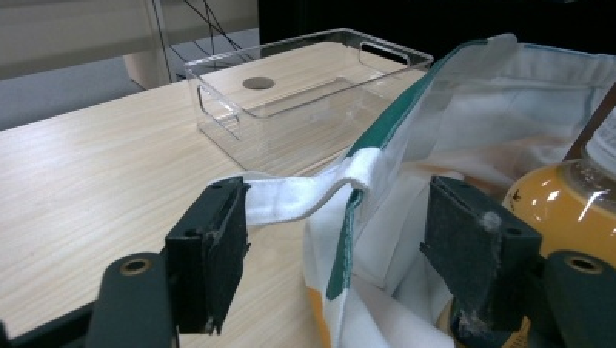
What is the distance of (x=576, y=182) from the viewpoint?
0.394 feet

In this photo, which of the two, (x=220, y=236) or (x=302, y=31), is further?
(x=302, y=31)

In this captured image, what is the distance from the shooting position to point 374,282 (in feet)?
0.755

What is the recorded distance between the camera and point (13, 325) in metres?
0.210

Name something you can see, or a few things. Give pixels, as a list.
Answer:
- clear plastic bin (308, 87)

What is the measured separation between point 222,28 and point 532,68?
1.672 m

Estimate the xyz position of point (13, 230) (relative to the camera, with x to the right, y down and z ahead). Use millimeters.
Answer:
(-240, 46, 270)

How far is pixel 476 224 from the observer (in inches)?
2.92

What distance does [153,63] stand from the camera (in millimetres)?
1661

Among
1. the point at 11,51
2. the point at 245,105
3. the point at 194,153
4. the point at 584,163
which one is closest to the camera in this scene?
the point at 584,163

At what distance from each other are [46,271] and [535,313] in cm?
29.7

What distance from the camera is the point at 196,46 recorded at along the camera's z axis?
72.84 inches

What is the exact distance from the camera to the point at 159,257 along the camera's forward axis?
66mm

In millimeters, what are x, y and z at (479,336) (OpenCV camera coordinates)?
(87, 83, 168)

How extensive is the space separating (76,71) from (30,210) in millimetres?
2289

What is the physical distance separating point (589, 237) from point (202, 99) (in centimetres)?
33.3

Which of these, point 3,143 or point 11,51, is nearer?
point 3,143

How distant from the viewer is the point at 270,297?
232 mm
